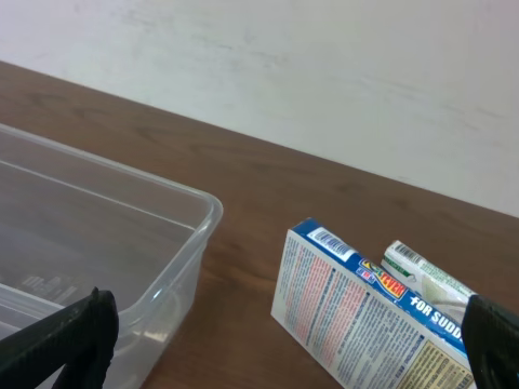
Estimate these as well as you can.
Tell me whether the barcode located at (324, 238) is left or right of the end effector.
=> My answer: right.
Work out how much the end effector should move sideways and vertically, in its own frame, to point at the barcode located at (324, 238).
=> It's 24 millimetres to the right and 59 millimetres down in the gripper's frame.
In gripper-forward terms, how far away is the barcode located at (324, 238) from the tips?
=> It's 138 millimetres.
